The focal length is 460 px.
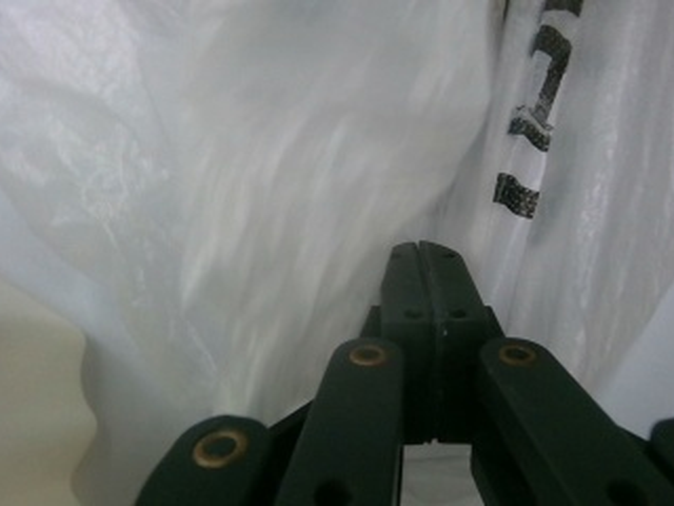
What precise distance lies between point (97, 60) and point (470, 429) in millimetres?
126

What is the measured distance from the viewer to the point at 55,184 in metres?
0.12

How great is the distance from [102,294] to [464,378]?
0.08 metres

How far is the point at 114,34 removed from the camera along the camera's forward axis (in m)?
0.13

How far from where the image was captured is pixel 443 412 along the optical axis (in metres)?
0.08

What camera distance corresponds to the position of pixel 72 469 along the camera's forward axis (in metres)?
0.12

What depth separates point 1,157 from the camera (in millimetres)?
118

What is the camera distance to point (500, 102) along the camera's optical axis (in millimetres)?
114

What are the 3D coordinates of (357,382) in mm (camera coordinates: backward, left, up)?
(-67, -3, -19)

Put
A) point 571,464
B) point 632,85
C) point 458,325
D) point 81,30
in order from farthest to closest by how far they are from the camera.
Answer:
point 81,30 → point 632,85 → point 458,325 → point 571,464

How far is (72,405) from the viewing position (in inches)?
4.77

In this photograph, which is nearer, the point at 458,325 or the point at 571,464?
the point at 571,464

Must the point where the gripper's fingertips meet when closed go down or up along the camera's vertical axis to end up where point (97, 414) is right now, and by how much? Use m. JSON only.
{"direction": "down", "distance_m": 0.032}

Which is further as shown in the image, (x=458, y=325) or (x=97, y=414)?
(x=97, y=414)

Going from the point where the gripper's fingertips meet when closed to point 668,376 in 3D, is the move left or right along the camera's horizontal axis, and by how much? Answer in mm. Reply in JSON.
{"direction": "right", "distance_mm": 57}

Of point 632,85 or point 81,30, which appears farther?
point 81,30

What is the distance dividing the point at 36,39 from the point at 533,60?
0.430ft

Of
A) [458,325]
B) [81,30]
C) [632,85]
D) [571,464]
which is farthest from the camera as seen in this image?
[81,30]

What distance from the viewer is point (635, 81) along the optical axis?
0.11 m

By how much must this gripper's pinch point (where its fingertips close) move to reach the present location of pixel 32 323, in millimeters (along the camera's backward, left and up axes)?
(-15, 99, -11)

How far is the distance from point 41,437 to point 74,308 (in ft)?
0.12

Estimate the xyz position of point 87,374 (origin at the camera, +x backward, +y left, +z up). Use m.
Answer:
(-0.103, 0.054, -0.026)

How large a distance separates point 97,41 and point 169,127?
0.03m

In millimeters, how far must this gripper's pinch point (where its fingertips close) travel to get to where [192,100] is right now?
73

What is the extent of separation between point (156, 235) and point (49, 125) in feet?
0.14

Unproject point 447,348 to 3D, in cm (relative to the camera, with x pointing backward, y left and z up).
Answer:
(-7.8, -1.9, -1.7)

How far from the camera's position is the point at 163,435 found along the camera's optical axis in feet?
0.33
